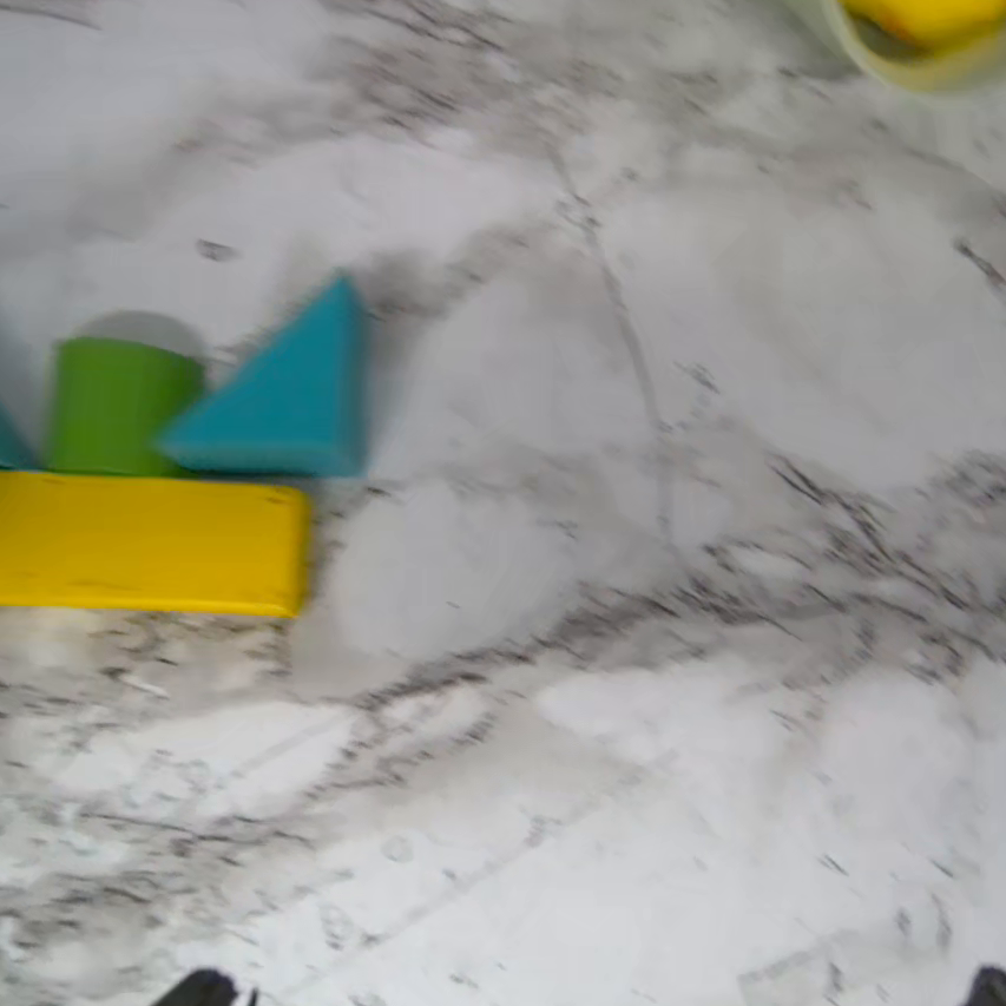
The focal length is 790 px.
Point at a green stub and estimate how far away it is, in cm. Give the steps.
Location: (125, 387)
Opposite edges: (119, 475), (133, 342)
Span in pixels = √((133 - 119)² + (475 - 342)²) = 134 px
Actual span ≈ 3.1 cm
Depth = focal length × actual span / span in pixels = 790 × 3.1 / 134 = 18.3 cm
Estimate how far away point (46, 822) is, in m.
0.195
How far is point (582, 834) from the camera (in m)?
0.207
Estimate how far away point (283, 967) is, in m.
0.196
